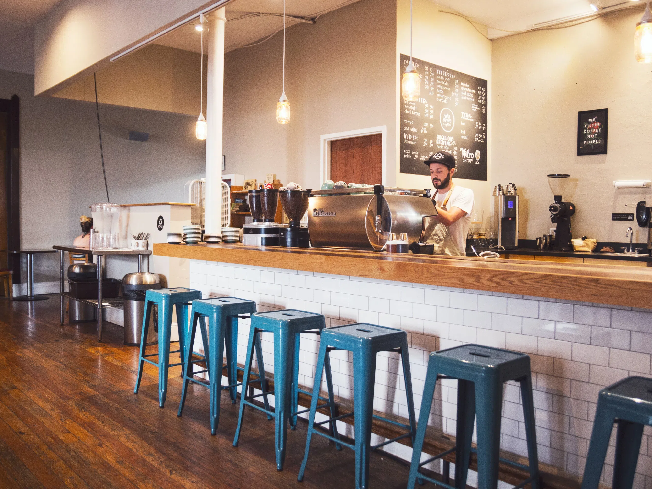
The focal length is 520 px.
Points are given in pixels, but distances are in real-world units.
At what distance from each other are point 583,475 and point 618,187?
4316 mm

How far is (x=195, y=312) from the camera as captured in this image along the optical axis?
10.5 feet

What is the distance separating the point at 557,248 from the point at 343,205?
3302mm

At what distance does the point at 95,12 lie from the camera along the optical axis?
17.6ft

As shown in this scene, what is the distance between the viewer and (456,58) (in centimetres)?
563

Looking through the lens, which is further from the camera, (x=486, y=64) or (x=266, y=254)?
(x=486, y=64)

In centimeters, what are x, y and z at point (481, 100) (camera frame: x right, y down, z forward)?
(179, -165, 597)

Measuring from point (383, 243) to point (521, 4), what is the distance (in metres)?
3.68

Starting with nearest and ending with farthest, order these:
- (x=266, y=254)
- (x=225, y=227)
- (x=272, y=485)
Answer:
1. (x=272, y=485)
2. (x=266, y=254)
3. (x=225, y=227)

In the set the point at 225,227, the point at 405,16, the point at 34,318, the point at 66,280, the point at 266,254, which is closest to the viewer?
the point at 266,254

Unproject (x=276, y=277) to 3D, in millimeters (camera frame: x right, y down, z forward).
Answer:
(-322, 212, 3423)

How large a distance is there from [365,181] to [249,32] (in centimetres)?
265

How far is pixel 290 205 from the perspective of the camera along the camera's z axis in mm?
3444

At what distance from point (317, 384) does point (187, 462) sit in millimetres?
833

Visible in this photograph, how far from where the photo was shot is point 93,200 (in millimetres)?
8868

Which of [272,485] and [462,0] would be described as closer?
[272,485]

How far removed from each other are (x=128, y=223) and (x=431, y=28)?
12.9ft

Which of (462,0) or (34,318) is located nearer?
(462,0)

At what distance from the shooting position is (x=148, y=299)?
362 cm

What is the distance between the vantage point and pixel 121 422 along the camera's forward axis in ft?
10.3

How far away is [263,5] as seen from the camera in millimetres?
5705

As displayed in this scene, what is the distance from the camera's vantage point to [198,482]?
7.88ft

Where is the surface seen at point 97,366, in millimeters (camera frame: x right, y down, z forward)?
(-1883, 1007, 4374)
